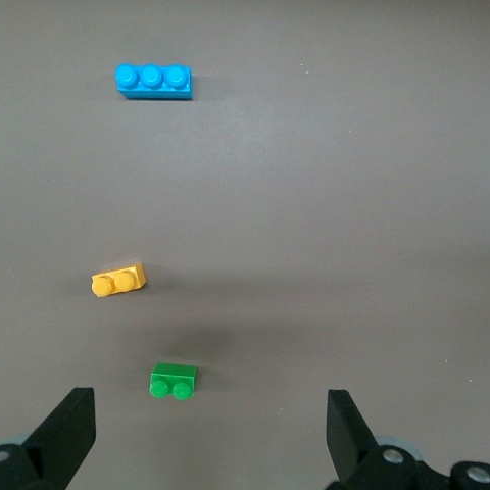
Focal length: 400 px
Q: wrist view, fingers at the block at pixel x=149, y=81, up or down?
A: Up
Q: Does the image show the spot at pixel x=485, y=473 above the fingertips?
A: No
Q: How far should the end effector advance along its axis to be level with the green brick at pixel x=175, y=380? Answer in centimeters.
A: 38.7 cm
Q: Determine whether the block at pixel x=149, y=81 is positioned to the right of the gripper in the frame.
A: No
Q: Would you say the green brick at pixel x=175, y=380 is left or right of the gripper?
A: Left
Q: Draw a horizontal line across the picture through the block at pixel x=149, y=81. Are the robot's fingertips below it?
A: Yes
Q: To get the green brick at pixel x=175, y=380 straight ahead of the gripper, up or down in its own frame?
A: Down
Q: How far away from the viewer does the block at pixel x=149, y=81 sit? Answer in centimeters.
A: 50.1 cm
